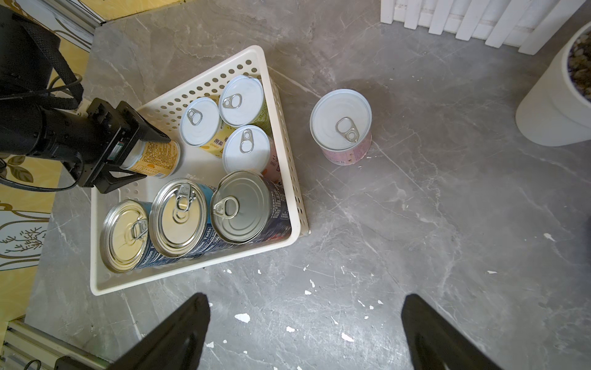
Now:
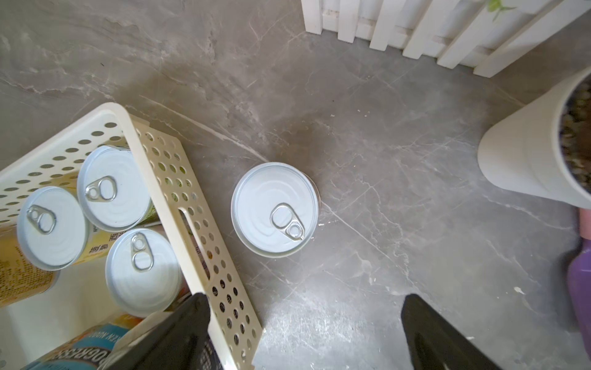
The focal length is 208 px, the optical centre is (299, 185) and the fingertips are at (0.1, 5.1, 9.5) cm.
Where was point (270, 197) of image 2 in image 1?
[338, 112]
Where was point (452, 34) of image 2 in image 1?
[496, 17]
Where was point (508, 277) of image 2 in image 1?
[538, 223]
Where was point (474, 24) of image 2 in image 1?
[510, 5]
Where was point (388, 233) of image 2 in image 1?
[424, 170]
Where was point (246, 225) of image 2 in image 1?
[318, 130]
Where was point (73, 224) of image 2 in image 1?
[210, 121]
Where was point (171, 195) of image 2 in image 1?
[276, 102]
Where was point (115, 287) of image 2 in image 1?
[226, 162]
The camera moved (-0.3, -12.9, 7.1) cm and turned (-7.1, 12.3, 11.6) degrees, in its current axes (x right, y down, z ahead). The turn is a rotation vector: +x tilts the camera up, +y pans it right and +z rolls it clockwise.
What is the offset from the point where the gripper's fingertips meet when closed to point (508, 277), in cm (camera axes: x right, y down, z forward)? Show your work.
In image 1: (538, 223)
Lens distortion: small
Corrected for the turn = (538, 223) rotated by (7.1, -12.3, -11.6) degrees = (454, 157)
Parallax in y = 157 - 277 = -120 px
Pixels from centre = 157 - 185 = -28 px
Depth = (focal length × move down - pixels from centre × move ahead) / parallax = (208 × (-12.9) - (-28) × 7.1) / (-120) = (-2683.2 - (-198.8)) / (-120) = -2484.4 / (-120) = 20.7 cm
Right of the camera ≈ 20.9 cm
Down from the camera ≈ 8.6 cm
From the fingertips = (right, down, depth) - fingertips = (20.9, 8.6, 20.7) - (0.1, 5.1, 9.5) = (20.8, 3.5, 11.2) cm
Between the fingers? no
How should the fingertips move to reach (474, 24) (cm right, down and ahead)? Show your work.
In image 1: (510, 5)
Lens distortion: small, but non-square pixels can throw off triangulation
Depth ≈ 16.2 cm
Right of the camera ≈ 13.7 cm
Down from the camera ≈ -11.8 cm
From the fingertips = (right, down, depth) - fingertips = (13.7, -11.8, 16.2) - (0.1, 5.1, 9.5) = (13.6, -16.9, 6.7) cm
Between the fingers? no
